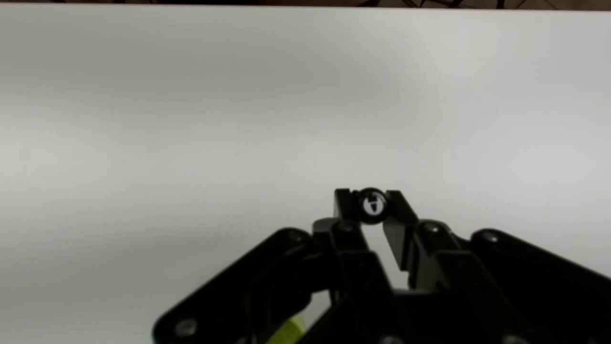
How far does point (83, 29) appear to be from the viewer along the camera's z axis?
0.394m

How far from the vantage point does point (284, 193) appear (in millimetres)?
403

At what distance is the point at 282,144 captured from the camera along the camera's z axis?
0.405 meters

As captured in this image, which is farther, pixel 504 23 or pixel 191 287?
pixel 504 23

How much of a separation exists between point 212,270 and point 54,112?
0.810 ft

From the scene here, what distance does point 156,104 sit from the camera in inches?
15.59

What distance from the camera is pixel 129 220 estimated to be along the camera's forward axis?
387 millimetres

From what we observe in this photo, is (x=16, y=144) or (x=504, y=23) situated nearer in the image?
(x=16, y=144)

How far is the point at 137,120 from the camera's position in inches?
15.50

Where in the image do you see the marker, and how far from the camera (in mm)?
(373, 205), 155 mm

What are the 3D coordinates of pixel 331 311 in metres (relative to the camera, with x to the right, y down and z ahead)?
(0.006, 0.036, 0.092)

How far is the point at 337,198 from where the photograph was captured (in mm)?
158

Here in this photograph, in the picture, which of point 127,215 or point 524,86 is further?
point 524,86

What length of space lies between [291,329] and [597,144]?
42.9 cm

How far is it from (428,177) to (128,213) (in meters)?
0.346

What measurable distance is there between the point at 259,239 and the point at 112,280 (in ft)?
0.537

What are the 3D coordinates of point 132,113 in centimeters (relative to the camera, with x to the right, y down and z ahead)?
(-19.6, -6.7, 39.4)

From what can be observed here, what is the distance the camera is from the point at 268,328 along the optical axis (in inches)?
4.17

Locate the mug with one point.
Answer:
(289, 330)
